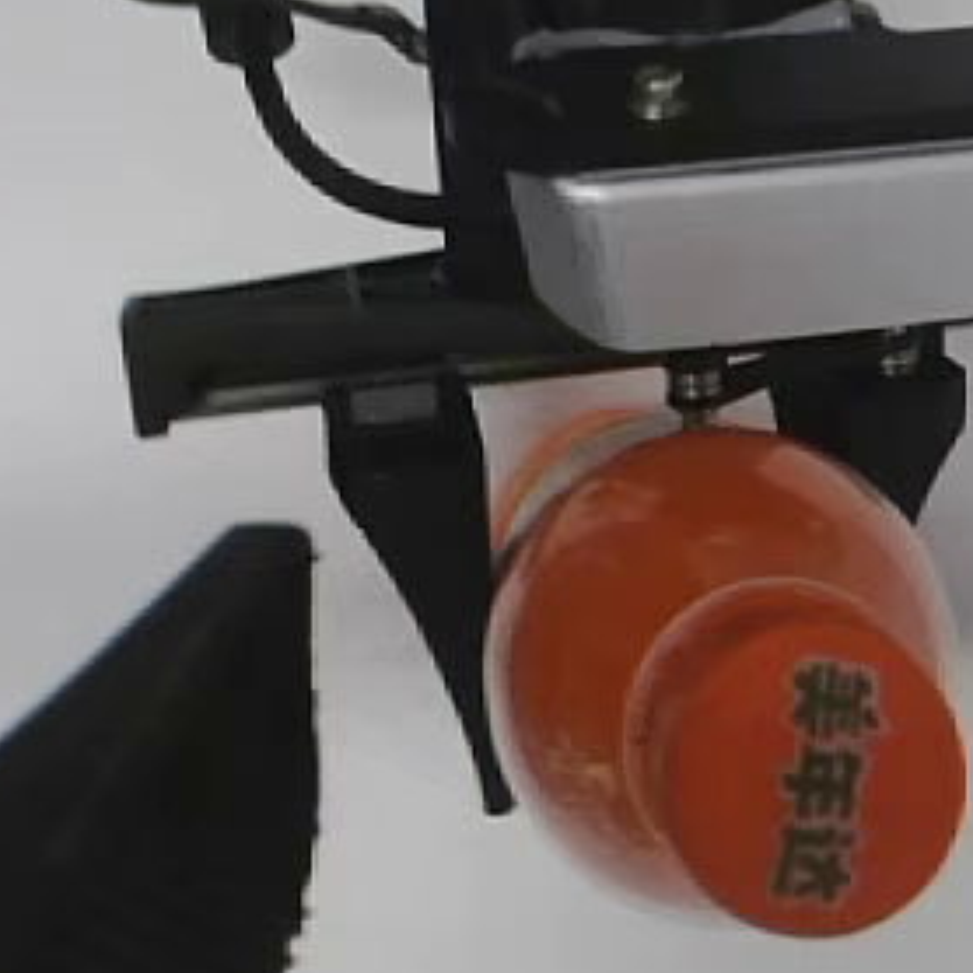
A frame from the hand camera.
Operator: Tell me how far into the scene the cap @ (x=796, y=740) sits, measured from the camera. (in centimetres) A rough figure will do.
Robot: Looks like 16 centimetres.
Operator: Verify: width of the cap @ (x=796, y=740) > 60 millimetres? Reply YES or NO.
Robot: NO.
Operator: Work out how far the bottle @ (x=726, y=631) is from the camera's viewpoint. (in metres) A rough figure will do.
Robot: Somewhere near 0.16 metres.
